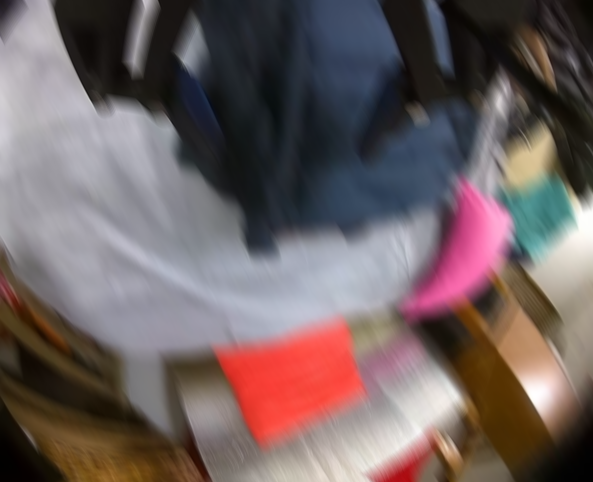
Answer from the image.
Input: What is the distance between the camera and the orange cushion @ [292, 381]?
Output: Maybe 52.6 centimeters.
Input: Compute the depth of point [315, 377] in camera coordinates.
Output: It's 55.5 centimeters away.
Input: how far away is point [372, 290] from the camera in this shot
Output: The camera is 52.7 centimeters from point [372, 290].
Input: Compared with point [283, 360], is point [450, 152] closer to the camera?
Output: yes
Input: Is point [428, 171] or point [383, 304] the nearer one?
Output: That's point [428, 171].
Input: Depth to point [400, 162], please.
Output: 22.7 centimeters from the camera.
